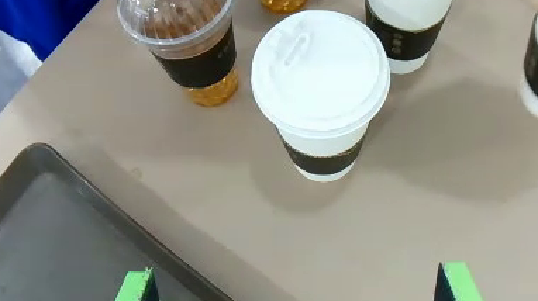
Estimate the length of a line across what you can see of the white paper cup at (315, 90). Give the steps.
Real size ~ 8.2 cm
Edge pixels: (254, 61), (371, 117)
Size in the image = sqrt((371 - 254)**2 + (117 - 61)**2) = 130 px
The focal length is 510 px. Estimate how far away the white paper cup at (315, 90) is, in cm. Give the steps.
Distance from the camera = focal length * real size / size in the image = 510 * 8.2 / 130 = 32.2 cm
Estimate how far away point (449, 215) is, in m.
0.436
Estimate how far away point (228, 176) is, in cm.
47.4
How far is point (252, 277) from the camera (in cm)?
43.4
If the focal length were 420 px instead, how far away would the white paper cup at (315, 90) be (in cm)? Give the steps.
Distance from the camera = focal length * real size / size in the image = 420 * 8.2 / 130 = 26.5 cm
